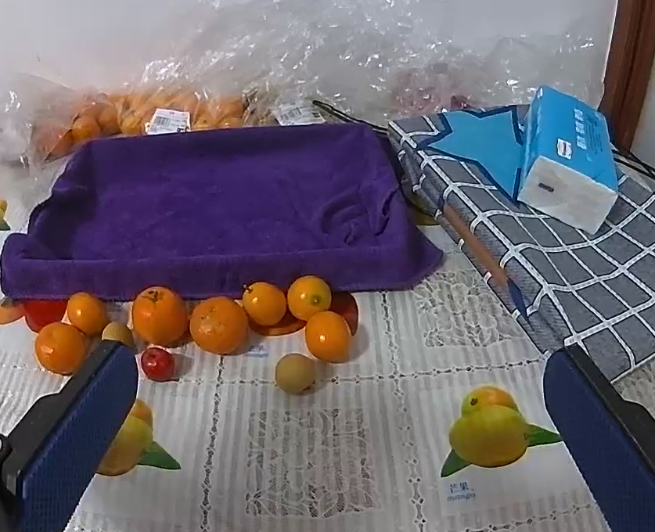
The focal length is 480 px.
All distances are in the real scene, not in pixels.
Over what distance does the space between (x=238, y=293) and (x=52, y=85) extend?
36.9 centimetres

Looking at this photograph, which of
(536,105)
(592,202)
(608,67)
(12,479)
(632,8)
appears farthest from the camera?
(608,67)

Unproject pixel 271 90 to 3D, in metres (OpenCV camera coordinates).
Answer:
(-0.070, -0.213, 0.557)

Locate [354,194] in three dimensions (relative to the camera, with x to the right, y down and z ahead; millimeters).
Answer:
(26, -69, 461)

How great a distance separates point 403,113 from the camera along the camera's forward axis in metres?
0.539

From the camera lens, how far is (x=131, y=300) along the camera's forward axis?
0.376 m

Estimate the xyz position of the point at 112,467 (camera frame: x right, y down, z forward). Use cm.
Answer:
(-13.8, 13.3, 27.1)

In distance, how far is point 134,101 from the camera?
1.887 ft

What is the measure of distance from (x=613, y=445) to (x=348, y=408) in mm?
248

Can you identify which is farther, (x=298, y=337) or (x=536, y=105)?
(x=536, y=105)

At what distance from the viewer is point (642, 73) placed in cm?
56.3

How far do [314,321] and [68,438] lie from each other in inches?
10.31

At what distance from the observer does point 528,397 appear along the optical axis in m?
0.308

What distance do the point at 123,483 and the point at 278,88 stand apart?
46.4 cm

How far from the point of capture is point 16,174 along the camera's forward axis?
515 millimetres

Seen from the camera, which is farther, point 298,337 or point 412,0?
point 412,0

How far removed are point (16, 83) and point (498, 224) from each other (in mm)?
524

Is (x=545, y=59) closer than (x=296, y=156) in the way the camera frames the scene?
No

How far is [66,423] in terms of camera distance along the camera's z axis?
3.10 inches

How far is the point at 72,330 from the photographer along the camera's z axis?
1.061 ft

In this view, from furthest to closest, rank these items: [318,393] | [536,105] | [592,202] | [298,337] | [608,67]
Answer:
[608,67] → [536,105] → [592,202] → [298,337] → [318,393]

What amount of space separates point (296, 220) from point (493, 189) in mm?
185

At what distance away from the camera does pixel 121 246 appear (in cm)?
41.9
